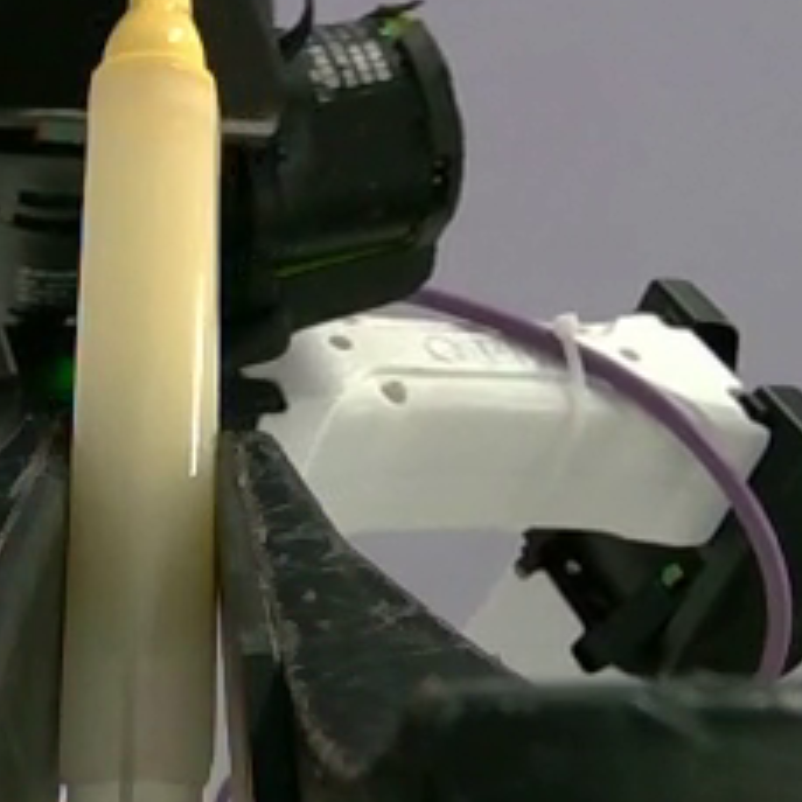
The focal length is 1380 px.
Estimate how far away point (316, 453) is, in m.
0.37
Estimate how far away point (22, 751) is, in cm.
7.2
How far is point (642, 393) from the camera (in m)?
0.41
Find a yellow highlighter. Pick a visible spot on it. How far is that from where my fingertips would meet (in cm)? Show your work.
Where the fingertips would meet: pixel (145, 448), depth ≈ 14.9 cm
Yellow highlighter: pixel (145, 386), depth ≈ 13.3 cm
Forward = object depth - fingertip depth = 13.3 - 14.9 = -1.6 cm
Right of the fingertips ≈ 0.1 cm
Down from the fingertips ≈ -0.8 cm
Distance = √(forward² + right² + down²) = √((-1.6)² + 0.1² + (-0.8)²) = 1.8 cm
